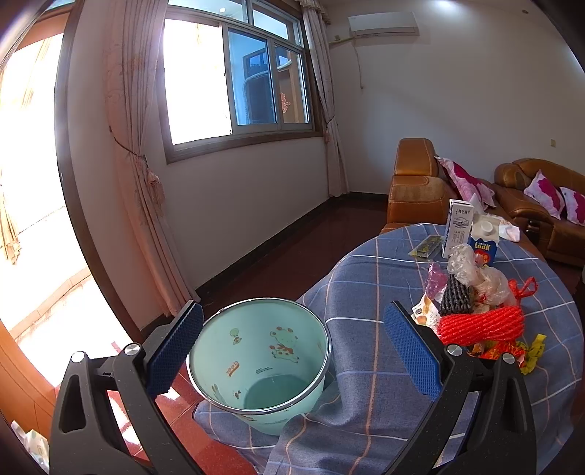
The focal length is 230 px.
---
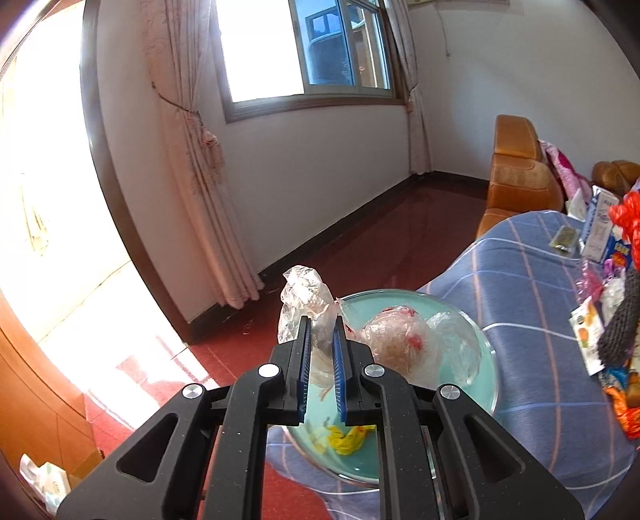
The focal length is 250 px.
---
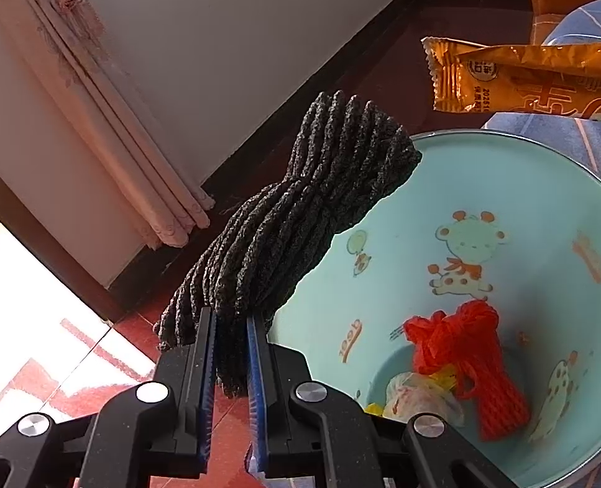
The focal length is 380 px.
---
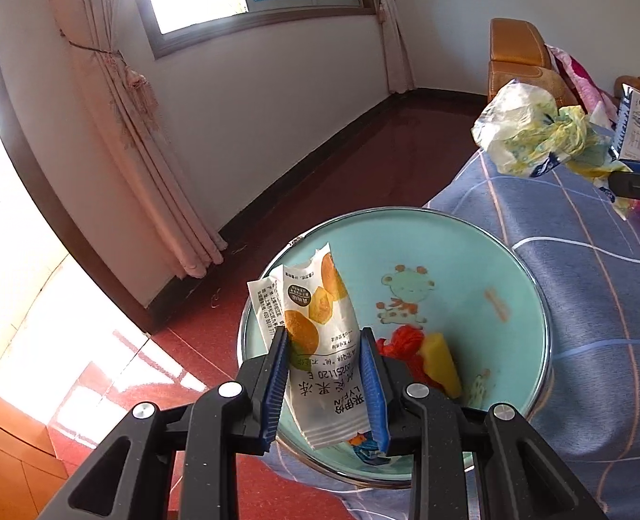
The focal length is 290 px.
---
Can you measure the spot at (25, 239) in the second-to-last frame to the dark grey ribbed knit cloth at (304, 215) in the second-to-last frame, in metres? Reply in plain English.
Roughly 0.95 meters in a straight line.
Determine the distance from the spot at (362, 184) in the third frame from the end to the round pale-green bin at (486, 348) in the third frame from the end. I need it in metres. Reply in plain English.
Just about 1.73 meters.
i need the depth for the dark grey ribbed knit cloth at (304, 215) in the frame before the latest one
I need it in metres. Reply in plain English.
About 0.13 meters.
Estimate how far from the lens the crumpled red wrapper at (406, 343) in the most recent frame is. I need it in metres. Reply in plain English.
It's about 0.33 meters away.
